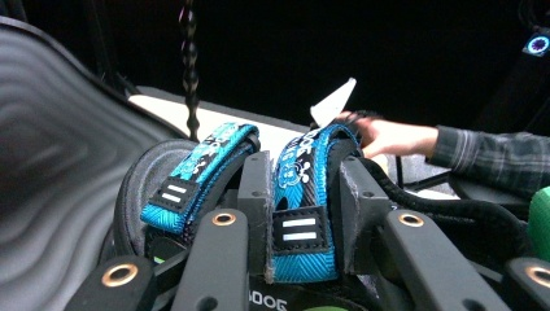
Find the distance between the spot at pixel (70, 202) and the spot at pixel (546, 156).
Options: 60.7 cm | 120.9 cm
60.7 cm
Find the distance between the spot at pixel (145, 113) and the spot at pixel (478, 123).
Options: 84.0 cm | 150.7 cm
150.7 cm
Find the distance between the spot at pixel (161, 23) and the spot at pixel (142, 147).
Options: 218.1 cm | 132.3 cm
132.3 cm
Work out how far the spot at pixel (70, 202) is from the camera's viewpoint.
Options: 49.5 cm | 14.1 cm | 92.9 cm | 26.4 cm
26.4 cm
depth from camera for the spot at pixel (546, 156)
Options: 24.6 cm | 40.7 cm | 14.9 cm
40.7 cm
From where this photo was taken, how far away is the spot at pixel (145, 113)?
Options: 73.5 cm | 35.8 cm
35.8 cm
